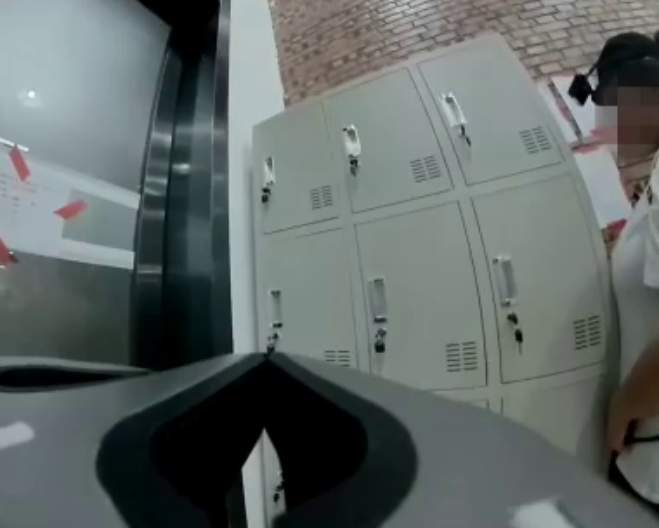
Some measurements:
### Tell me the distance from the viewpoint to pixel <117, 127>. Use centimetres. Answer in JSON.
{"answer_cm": 56.4}

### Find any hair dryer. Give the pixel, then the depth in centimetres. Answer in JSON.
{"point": null, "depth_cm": null}

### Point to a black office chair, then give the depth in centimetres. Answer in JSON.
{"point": null, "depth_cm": null}

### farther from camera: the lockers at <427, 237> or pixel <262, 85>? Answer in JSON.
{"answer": "pixel <262, 85>"}

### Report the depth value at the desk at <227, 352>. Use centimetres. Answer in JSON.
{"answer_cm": null}

